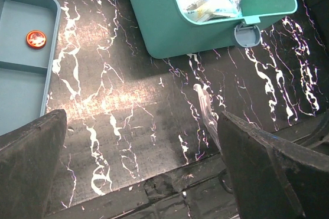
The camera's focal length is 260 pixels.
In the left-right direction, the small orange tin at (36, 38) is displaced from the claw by 6 inches left.
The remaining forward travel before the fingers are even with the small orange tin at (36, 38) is 8 inches.
